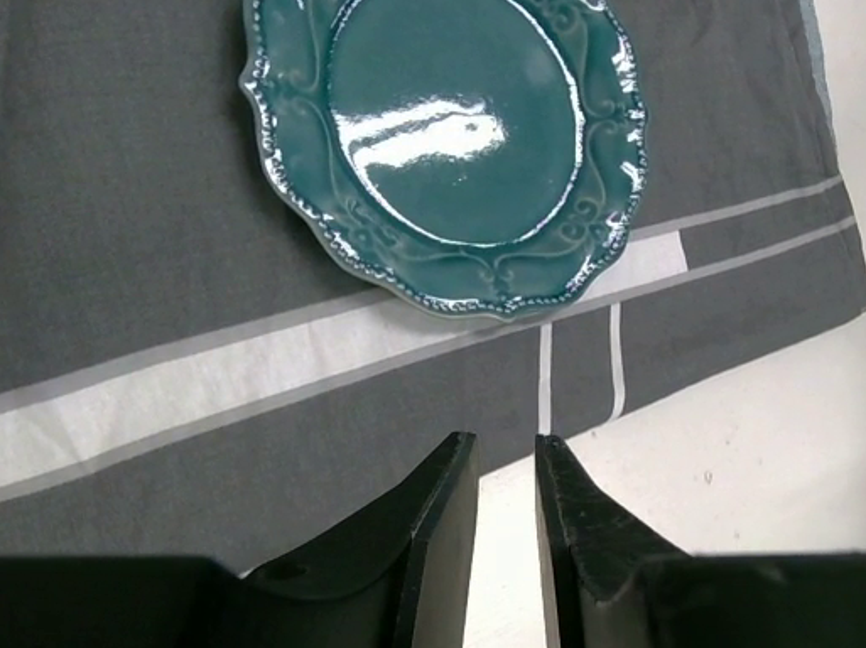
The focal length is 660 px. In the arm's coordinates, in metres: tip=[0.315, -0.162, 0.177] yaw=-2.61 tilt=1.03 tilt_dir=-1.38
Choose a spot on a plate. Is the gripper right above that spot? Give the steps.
Plate: at (449, 110)
Going straight down, the gripper lands at: (337, 427)
Offset right in the image ≈ 0.050 m
Offset up in the image ≈ 0.150 m
Image right, in the arm's axes = (cos(yaw), sin(yaw)) = (cos(-2.61), sin(-2.61)) = (-0.862, -0.507)
Image up, in the arm's axes = (-sin(yaw), cos(yaw)) = (0.507, -0.862)
Move = offset right · image right + offset up · image up = 0.050 · (-0.862, -0.507) + 0.150 · (0.507, -0.862) = (0.033, -0.155) m
Target = tip + move = (0.315, -0.162) + (0.033, -0.155) = (0.348, -0.317) m
Length of the move = √(0.033² + (-0.155)²) = 0.158 m
Lined up (within 0.02 m)? 0.158 ≥ 0.02, so no
